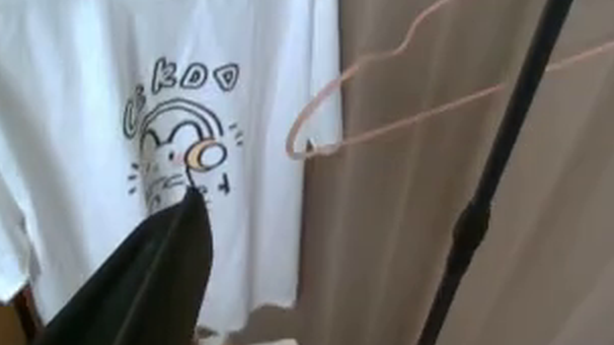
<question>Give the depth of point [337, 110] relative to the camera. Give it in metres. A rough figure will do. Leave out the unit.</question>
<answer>0.91</answer>
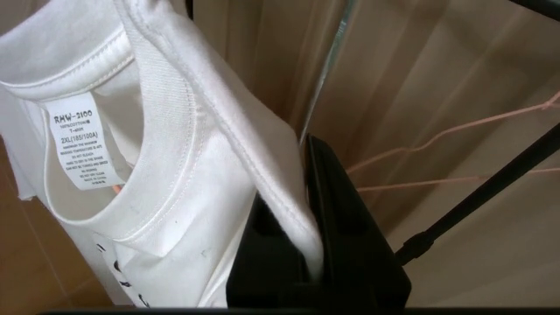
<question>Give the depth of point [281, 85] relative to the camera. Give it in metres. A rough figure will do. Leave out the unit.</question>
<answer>0.92</answer>
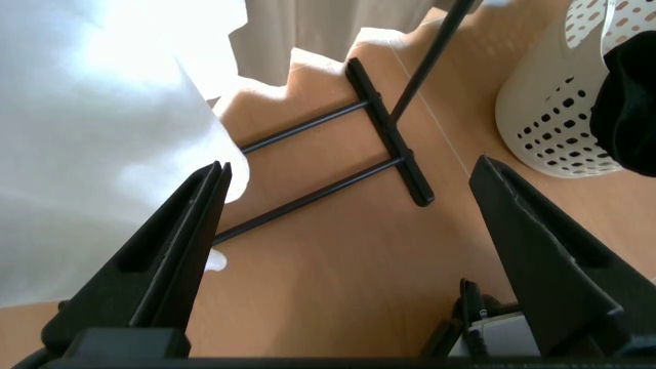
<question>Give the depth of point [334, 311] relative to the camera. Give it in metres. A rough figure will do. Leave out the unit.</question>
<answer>0.70</answer>
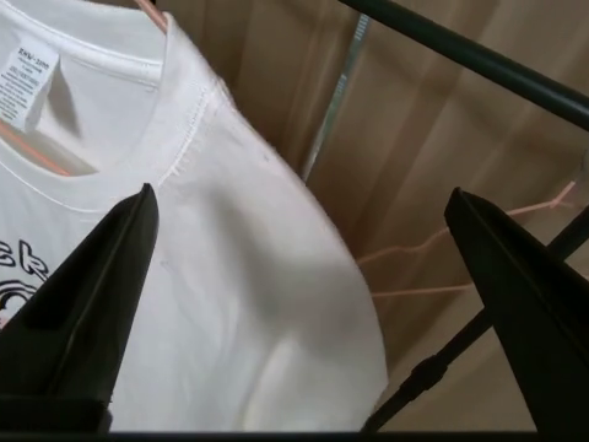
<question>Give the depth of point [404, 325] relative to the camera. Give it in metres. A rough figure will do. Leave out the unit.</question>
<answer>0.88</answer>
